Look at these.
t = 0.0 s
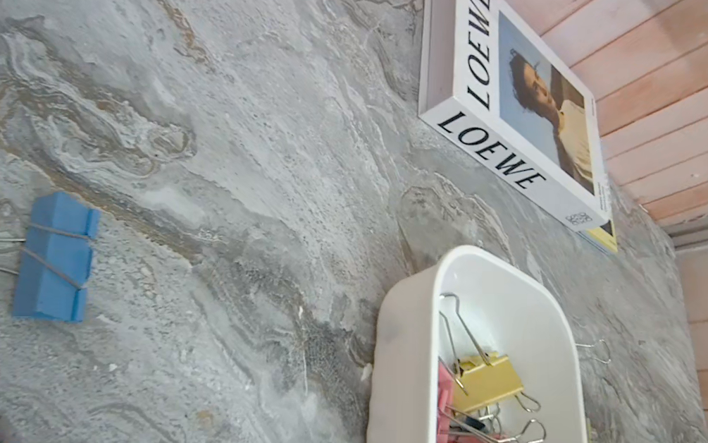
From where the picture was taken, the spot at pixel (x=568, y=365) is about 360 mm away.
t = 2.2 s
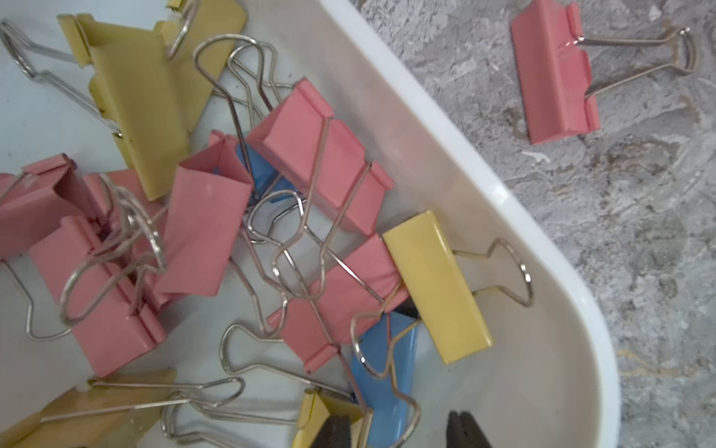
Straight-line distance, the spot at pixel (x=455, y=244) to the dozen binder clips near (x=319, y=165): 56 mm.
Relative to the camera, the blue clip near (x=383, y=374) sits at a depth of 135 mm.
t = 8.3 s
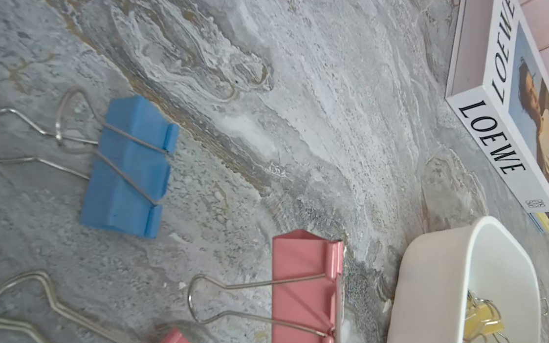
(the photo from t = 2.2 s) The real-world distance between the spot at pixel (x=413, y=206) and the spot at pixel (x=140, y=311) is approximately 102 mm.
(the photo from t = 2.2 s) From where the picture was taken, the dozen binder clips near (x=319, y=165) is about 112 mm away.
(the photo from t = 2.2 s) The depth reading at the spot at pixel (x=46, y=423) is 118 mm.
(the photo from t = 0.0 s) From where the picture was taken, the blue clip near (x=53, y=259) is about 199 mm away.
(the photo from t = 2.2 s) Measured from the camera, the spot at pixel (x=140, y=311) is 128 mm away.
